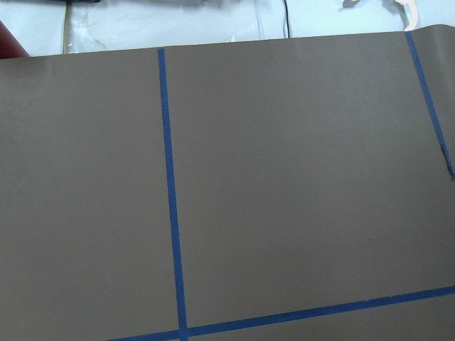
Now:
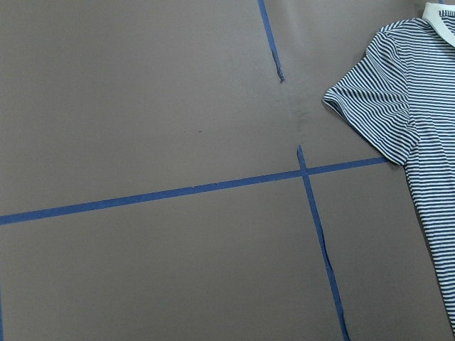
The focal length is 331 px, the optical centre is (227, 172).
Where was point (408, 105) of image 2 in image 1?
out of view
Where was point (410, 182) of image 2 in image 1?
out of view
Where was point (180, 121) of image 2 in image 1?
[351, 227]
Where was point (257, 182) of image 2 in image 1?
[434, 296]
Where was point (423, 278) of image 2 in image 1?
out of view
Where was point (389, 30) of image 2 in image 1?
out of view
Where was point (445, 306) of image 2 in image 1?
out of view
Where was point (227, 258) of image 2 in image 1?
out of view
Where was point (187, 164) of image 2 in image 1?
[360, 275]
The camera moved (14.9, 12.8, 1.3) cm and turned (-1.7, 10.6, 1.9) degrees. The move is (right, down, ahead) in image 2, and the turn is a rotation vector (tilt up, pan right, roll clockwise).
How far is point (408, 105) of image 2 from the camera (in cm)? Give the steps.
Match in image 1: out of view, so can't triangulate
Depth ≈ 56.9 cm
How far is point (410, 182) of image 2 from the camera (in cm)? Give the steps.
Match in image 1: out of view, so can't triangulate
Depth ≈ 52.8 cm
